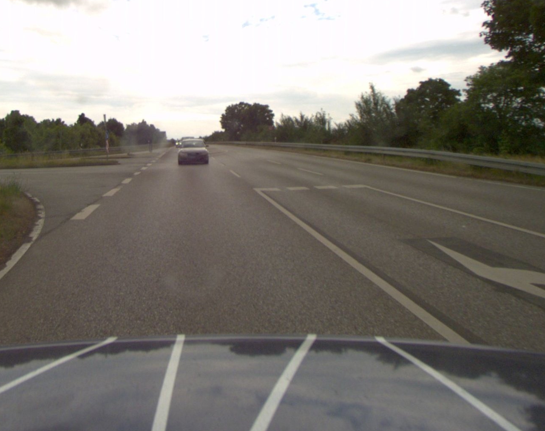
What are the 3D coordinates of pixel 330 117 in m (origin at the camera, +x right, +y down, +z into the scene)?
(4.56, -8.40, 34.16)

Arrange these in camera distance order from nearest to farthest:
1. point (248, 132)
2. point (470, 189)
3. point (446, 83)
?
point (470, 189) → point (446, 83) → point (248, 132)

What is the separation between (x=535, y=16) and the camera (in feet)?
37.4

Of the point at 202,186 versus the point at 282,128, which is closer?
the point at 202,186

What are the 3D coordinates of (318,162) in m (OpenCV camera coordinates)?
(2.20, -2.85, 21.60)

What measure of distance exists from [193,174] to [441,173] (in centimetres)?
914

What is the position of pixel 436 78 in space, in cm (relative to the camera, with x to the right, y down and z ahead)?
(2157, -1896, 5719)

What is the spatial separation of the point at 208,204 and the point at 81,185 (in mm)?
6407

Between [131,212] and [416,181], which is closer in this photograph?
[131,212]

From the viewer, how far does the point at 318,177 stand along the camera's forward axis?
15.0 meters

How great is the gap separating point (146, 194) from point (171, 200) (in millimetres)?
1278

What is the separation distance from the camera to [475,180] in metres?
13.7

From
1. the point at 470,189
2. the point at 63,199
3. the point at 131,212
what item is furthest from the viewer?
the point at 470,189

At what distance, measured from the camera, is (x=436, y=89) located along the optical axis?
55048 mm

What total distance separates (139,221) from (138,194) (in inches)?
148

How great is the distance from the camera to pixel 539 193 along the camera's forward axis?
11.4 meters

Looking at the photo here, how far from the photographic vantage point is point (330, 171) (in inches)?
665

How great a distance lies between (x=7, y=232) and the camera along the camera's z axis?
578 cm

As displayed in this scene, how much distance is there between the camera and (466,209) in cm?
913

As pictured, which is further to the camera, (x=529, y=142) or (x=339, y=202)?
(x=529, y=142)

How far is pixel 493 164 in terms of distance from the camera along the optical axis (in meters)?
13.7

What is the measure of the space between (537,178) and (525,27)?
4555 millimetres

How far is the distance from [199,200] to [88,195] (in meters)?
3.45
